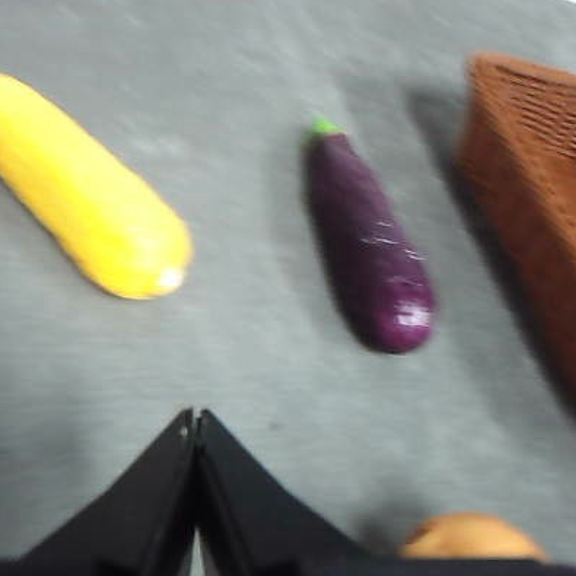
Compute the depth of the basket in camera coordinates.
=> 50.6 cm
i wonder if the eggplant is wider than 2 cm
=> Yes
Tell me which of the eggplant and the yellow vegetable @ column 114, row 225 sits nearer to the lens.
=> The yellow vegetable
